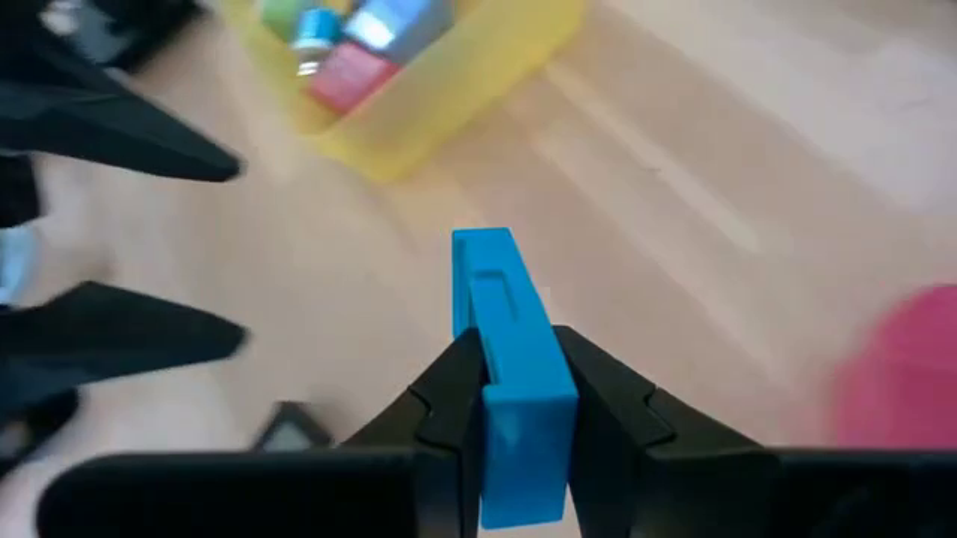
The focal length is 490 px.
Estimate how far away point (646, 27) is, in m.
0.281
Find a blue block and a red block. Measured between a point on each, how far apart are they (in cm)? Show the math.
Blue block: at (530, 396), depth ≈ 7.6 cm
Red block: at (353, 72), depth ≈ 30.5 cm
Offset in the image plane ≈ 16.6 cm
Depth offset = 30.5 - 7.6 = 22.9 cm
Straight-line distance = √(offset in the image plane² + depth offset²) = √(16.6² + 22.9²) = 28.3 cm
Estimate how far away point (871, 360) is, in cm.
19.5
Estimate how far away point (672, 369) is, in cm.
21.7
